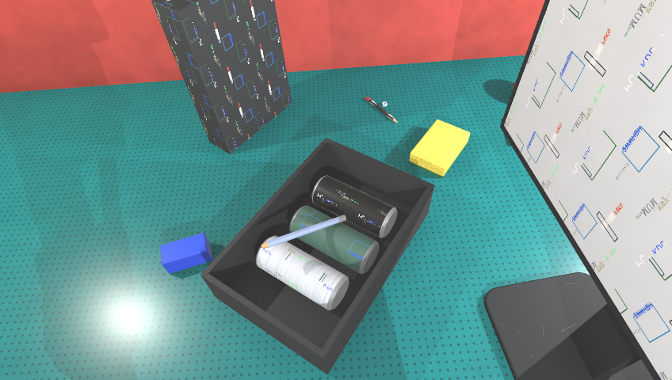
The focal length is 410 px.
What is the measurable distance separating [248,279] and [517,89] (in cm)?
46.8

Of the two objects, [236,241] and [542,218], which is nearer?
[236,241]

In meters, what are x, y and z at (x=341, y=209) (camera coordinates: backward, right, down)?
(-0.644, 0.009, 0.030)

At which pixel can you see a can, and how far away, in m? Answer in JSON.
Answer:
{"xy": [336, 240], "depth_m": 0.597}

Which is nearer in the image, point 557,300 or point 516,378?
point 516,378

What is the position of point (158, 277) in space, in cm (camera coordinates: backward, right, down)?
(-63.4, -27.5, 13.5)

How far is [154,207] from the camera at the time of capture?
71.8 centimetres

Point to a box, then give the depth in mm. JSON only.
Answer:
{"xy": [228, 63], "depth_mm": 679}

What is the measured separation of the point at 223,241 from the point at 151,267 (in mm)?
116

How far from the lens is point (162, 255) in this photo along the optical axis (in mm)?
621

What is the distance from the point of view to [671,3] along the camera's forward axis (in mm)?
315

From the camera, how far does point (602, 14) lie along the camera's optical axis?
38.4cm

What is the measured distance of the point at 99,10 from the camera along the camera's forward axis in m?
0.81

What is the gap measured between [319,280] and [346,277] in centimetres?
4.0

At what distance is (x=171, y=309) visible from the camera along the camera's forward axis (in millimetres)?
601

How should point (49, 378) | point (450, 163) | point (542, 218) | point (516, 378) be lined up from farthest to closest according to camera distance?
point (450, 163) > point (542, 218) > point (49, 378) > point (516, 378)

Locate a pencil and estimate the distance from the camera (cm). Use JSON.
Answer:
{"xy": [303, 232], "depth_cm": 57.5}

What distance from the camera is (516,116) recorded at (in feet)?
1.85

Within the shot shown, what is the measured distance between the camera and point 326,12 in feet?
2.73

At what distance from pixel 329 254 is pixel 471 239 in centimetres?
22.8

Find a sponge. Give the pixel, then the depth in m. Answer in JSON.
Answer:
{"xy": [439, 148], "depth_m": 0.730}
